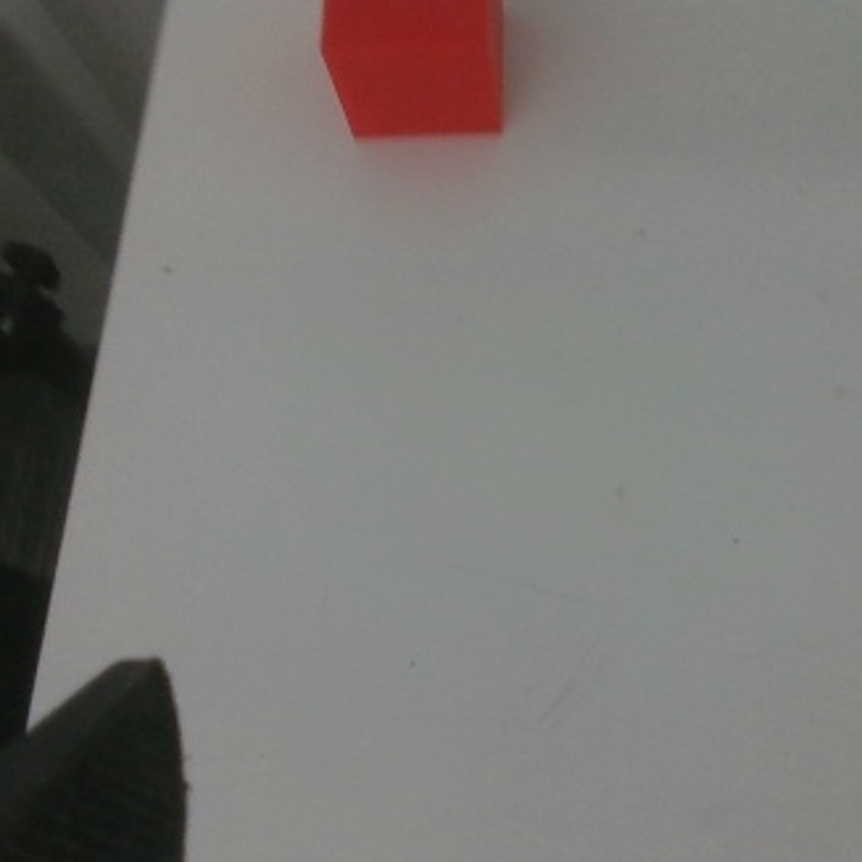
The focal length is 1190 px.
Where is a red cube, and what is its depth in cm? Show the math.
Position in the image: (415, 22)
Edges: (322, 44), (502, 44)
Size in pixels = 502 - 322 = 180 px
Actual size ≈ 5.5 cm
Depth = focal length · actual size / size in pixels = 1190 · 5.5 / 180 = 36.4 cm
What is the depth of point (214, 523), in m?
0.38
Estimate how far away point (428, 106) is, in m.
0.40
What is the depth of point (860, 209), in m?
0.39
